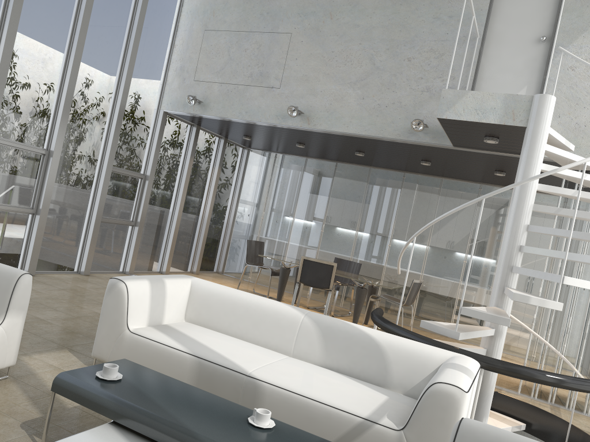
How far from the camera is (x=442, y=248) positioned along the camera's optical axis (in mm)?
8892

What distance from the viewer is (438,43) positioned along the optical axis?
21.2ft

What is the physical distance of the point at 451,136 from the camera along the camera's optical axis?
228 inches

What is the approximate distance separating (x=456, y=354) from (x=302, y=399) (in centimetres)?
117

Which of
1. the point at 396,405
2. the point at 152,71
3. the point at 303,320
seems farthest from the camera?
the point at 152,71

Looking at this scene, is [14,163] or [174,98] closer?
[14,163]

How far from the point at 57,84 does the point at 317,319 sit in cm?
483

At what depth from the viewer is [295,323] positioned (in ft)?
12.8

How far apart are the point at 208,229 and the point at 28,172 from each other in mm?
3977

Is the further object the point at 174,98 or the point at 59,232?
the point at 174,98

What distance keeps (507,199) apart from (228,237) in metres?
5.43

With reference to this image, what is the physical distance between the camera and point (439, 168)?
816 centimetres

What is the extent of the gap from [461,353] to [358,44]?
4.59 m

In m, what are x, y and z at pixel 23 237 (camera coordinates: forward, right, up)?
(6.49, -3.45, -0.22)

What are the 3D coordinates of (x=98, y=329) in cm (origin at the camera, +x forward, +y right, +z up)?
(376, -144, -80)

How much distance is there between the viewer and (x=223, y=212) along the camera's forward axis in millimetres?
10490

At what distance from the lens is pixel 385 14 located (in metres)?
6.78

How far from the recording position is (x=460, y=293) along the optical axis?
8670 millimetres

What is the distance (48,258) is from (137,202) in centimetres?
171

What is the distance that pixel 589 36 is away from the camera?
227 inches

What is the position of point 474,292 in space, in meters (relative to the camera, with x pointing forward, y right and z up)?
(8.59, 3.02, -1.21)

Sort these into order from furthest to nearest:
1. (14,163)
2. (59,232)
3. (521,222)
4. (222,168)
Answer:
(222,168), (59,232), (14,163), (521,222)
